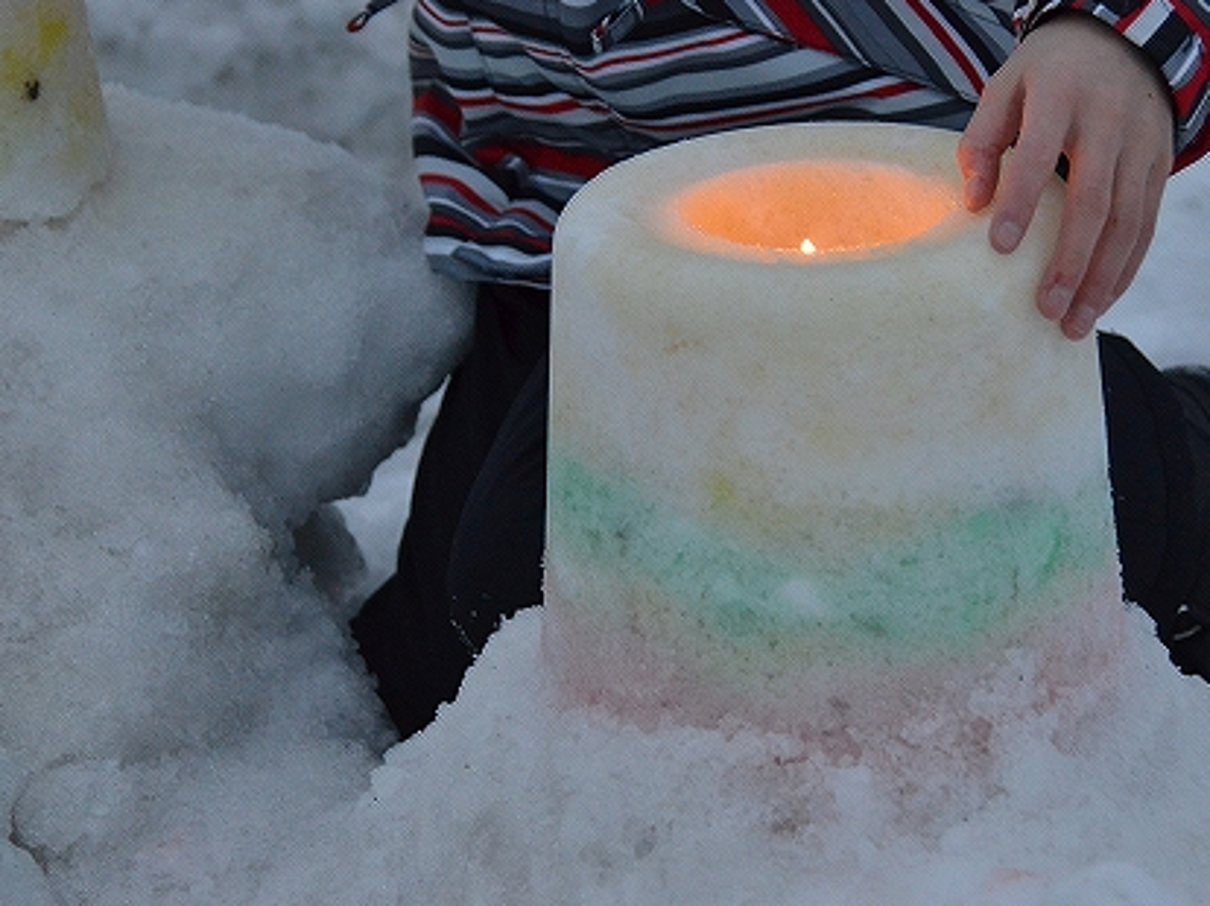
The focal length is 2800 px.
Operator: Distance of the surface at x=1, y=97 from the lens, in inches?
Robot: 53.2 in
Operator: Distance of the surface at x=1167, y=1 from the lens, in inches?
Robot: 48.5 in
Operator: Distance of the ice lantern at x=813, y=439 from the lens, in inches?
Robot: 42.2 in
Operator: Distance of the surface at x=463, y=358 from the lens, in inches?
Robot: 62.1 in
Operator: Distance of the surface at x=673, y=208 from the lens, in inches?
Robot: 44.9 in
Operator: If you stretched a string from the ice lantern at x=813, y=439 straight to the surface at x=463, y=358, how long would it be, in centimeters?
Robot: 53.7 cm
